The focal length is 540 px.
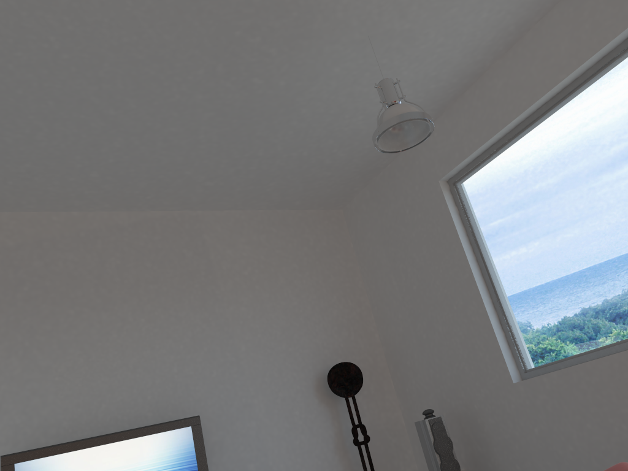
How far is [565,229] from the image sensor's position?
3.92m

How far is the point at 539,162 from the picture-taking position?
4.09 meters

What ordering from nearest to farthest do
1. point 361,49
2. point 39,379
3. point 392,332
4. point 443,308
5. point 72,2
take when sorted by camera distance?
point 72,2 → point 361,49 → point 39,379 → point 443,308 → point 392,332

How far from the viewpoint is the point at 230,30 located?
3261 millimetres

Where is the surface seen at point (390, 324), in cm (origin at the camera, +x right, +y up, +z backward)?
(77, -90, -550)

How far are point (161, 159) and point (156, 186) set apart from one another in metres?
0.44

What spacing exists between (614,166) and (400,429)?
3122 millimetres

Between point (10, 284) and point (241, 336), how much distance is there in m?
1.94

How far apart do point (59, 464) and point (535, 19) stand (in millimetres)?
4541

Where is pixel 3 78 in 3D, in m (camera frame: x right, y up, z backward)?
(-1.81, 0.92, -3.18)

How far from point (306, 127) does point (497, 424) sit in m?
2.84

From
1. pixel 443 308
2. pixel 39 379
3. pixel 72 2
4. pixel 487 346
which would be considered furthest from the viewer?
pixel 443 308

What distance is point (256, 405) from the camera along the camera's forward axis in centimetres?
476

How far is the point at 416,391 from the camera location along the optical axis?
519 cm

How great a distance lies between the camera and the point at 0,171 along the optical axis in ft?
13.1

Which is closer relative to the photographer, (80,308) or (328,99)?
(328,99)

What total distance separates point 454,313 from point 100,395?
2.98 metres

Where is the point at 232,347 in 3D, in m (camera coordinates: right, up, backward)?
(-0.73, -1.01, -4.90)

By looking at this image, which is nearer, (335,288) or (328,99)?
(328,99)

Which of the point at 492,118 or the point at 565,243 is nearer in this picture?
the point at 565,243

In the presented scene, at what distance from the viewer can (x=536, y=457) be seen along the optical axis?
13.3 ft

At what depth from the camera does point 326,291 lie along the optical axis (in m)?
5.62

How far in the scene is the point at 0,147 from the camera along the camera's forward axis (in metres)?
3.74
